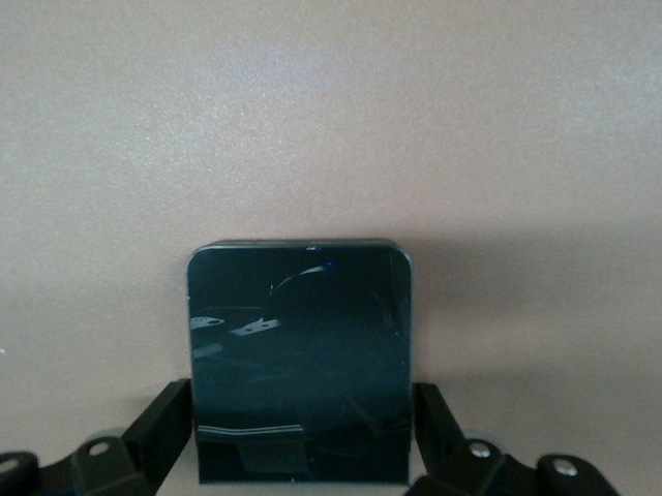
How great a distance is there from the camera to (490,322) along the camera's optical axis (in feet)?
0.465

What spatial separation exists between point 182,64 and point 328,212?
0.071m

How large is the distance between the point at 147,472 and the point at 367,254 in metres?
0.091

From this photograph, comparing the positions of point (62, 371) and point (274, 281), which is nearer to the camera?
point (274, 281)

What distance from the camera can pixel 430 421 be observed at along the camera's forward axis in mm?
125

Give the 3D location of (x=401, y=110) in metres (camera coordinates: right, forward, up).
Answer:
(0.023, 0.135, 0.047)

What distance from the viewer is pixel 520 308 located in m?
0.141

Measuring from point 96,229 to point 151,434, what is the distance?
0.073 m

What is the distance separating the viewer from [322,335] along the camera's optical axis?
0.424 feet

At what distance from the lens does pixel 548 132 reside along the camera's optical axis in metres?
0.134

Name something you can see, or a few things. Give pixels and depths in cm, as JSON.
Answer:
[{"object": "phone", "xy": [301, 363], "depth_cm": 13.0}]

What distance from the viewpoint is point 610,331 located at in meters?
0.141

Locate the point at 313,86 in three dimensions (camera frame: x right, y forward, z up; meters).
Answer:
(-0.007, 0.135, 0.055)

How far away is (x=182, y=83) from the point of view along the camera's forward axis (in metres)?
0.136

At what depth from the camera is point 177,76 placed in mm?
136

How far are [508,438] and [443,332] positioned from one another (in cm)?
4.7
